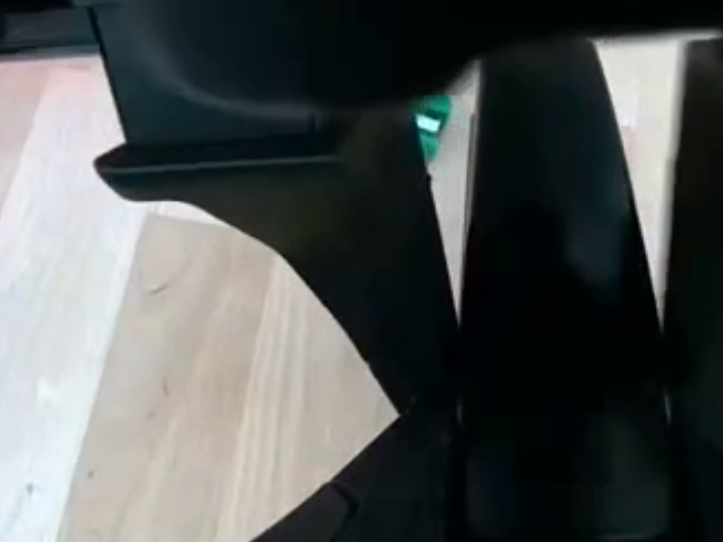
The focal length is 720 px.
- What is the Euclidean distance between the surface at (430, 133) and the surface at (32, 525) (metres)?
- About 0.187 m, straight-line.
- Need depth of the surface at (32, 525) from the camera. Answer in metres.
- The camera is 0.239 m from the surface at (32, 525).
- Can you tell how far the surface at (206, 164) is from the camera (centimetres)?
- I'd estimate 7.7 cm.
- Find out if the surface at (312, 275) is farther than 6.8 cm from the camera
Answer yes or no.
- Yes.
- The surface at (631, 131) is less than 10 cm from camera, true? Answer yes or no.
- No.
